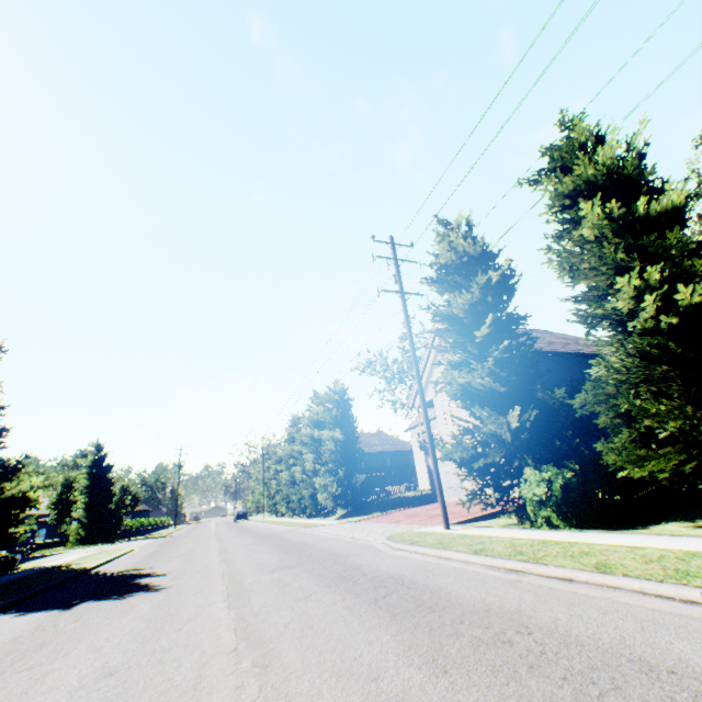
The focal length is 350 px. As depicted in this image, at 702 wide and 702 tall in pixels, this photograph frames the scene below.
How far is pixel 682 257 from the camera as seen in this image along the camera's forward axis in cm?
786

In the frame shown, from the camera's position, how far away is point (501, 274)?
1277cm

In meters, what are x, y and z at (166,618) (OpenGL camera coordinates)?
(-2.82, -4.08, -5.36)

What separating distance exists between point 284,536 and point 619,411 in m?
14.9

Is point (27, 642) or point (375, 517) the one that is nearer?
point (27, 642)

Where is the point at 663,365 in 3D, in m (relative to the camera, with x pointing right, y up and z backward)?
(6.27, -0.30, -7.05)

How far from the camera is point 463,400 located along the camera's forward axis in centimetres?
1329

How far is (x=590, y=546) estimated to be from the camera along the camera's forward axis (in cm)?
632

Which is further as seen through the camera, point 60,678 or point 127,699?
point 60,678

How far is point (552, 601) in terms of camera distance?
4.16m

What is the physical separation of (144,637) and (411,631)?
3515 mm

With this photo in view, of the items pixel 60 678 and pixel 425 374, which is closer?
pixel 60 678

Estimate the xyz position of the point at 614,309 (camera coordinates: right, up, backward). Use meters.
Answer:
(6.22, 0.97, -8.28)

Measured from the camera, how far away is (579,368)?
1955cm

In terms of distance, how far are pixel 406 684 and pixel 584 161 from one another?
11.1 m

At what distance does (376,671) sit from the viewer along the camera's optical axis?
9.74ft

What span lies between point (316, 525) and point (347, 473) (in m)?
5.79

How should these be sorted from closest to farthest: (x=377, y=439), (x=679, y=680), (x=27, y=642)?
(x=679, y=680), (x=27, y=642), (x=377, y=439)

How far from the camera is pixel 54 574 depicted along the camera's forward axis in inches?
472

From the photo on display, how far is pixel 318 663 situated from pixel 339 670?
0.98ft

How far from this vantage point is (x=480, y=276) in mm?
12656

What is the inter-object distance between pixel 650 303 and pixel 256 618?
9.05 meters

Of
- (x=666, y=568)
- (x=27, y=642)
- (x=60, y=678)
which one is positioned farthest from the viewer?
(x=27, y=642)
